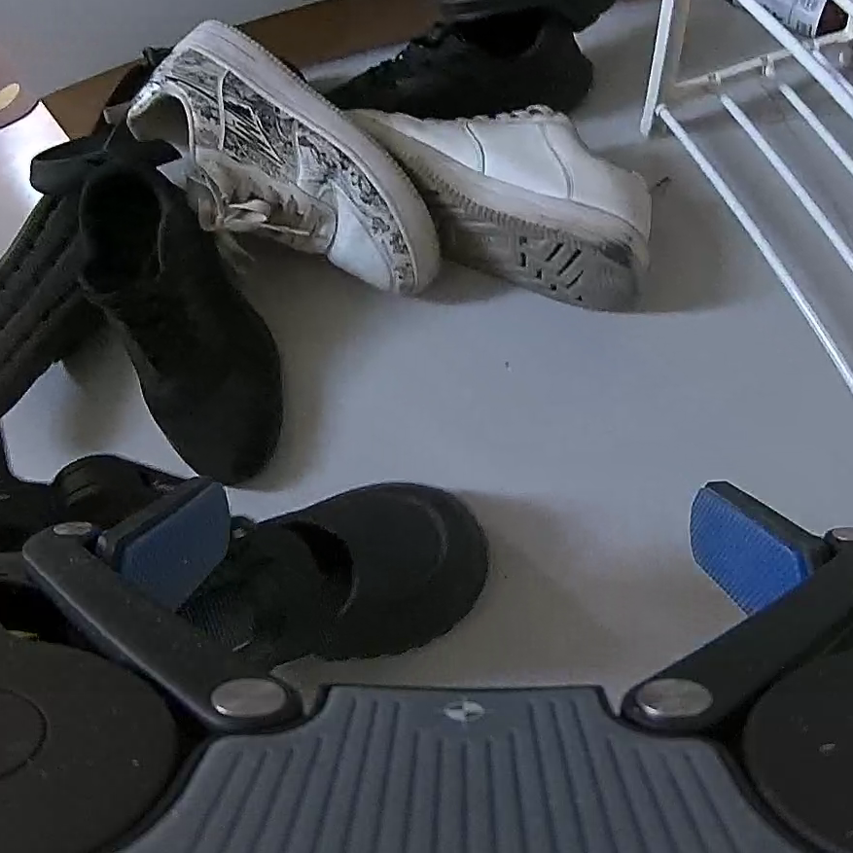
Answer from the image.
- Say right or left: which way should the white rack near (681, 94) move to be centred horizontally in this photo?
- Left.
- In the camera view, which way is the white rack near (681, 94) from the white patterned sneaker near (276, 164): left or right?
- Right.
- width of the white patterned sneaker more than 20 cm? True or false?
- False.
